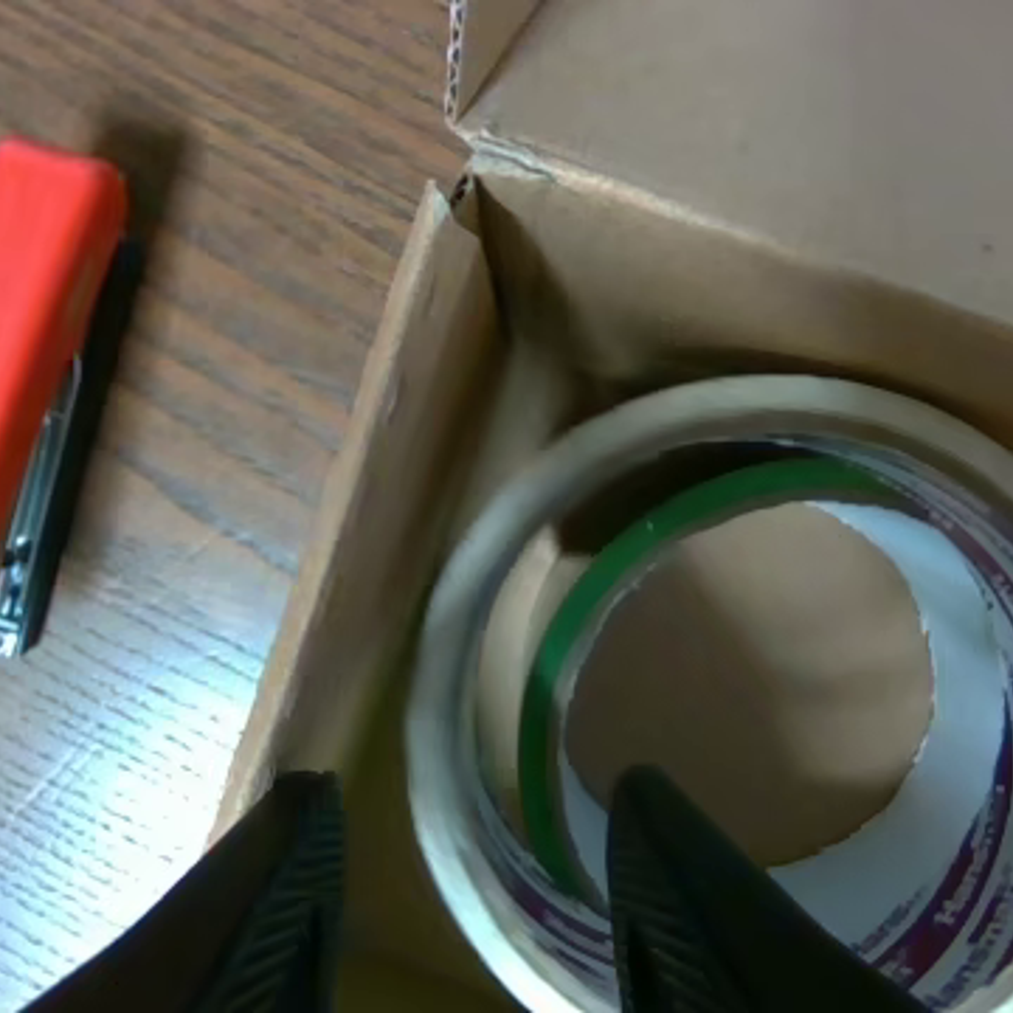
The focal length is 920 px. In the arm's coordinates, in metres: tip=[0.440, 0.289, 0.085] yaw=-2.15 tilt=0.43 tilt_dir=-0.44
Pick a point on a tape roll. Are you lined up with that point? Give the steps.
Tape roll: at (969, 491)
Spot straight below the gripper: (499, 673)
Gap right in the image: about 0.064 m
Gap up in the image: about 0.037 m
Image right, in the arm's axes = (cos(yaw), sin(yaw)) = (cos(-2.15), sin(-2.15)) = (-0.547, -0.837)
Image up, in the arm's axes = (-sin(yaw), cos(yaw)) = (0.837, -0.547)
Move = gap right * image right + gap up * image up = 0.064 * (-0.547, -0.837) + 0.037 * (0.837, -0.547) = (-0.004, -0.074) m
Target = tip + move = (0.440, 0.289) + (-0.004, -0.074) = (0.436, 0.215) m
Length of the move = sqrt((-0.004)^2 + (-0.074)^2) = 0.074 m
Lined up (within 0.02 m)? 0.074 >= 0.02, so no
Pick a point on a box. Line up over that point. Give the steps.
Box: at (994, 206)
Spot straight below the gripper: (499, 673)
Gap right in the image: about 0.055 m
Gap up in the image: about 0.067 m
Image right, in the arm's axes = (cos(yaw), sin(yaw)) = (cos(-2.15), sin(-2.15)) = (-0.547, -0.837)
Image up, in the arm's axes = (-sin(yaw), cos(yaw)) = (0.837, -0.547)
Move = gap right * image right + gap up * image up = 0.055 * (-0.547, -0.837) + 0.067 * (0.837, -0.547) = (0.026, -0.083) m
Target = tip + move = (0.440, 0.289) + (0.026, -0.083) = (0.466, 0.206) m
Length of the move = sqrt(0.026^2 + (-0.083)^2) = 0.087 m
Lined up before the move (within 0.02 m)? 0.087 >= 0.02, so no
